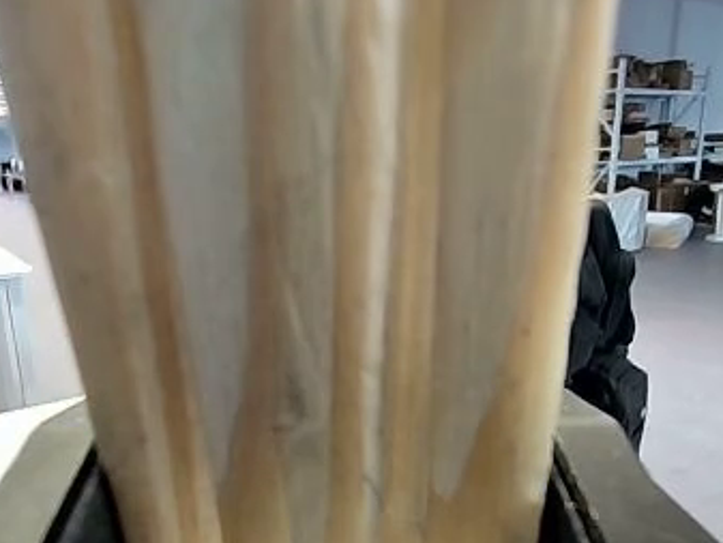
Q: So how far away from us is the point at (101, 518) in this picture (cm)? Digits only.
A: 6.0
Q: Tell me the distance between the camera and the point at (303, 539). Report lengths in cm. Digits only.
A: 6.5
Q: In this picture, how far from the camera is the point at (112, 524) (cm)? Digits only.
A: 6.2
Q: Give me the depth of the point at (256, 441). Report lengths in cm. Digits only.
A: 6.3
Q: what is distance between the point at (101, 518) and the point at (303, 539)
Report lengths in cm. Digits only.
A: 2.1
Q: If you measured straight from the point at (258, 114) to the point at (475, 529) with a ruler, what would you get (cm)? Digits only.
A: 4.6
